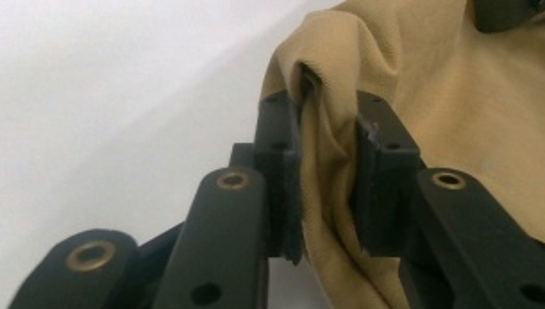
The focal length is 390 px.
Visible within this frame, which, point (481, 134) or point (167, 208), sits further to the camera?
point (481, 134)

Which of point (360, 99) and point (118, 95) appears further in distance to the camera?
point (118, 95)

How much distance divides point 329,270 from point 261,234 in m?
0.046

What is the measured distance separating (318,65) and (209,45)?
0.303 ft

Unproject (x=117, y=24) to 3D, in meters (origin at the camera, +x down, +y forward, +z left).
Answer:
(-0.056, 0.170, 0.066)

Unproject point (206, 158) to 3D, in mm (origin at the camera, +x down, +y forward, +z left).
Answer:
(1, 149, 25)

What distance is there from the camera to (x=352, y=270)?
10.6cm

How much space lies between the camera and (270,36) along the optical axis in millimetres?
183

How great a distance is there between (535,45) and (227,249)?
0.209 m

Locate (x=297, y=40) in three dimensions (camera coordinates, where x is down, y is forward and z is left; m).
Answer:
(-0.030, 0.103, -0.007)

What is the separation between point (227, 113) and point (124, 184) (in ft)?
0.159

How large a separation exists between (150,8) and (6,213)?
103 millimetres

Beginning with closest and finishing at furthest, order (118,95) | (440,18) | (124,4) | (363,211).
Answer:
(363,211) → (440,18) → (118,95) → (124,4)

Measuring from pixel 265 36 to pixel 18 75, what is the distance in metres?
0.101

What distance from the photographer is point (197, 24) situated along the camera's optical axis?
0.179m

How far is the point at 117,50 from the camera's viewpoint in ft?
0.538

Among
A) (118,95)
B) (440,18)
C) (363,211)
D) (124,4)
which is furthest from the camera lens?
(124,4)

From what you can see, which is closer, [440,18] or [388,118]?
[388,118]

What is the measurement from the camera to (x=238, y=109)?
161 millimetres

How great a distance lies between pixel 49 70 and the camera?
15.4cm

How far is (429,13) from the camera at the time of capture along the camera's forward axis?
123 millimetres

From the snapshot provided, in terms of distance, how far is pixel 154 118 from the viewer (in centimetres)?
15.2

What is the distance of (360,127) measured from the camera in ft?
0.306
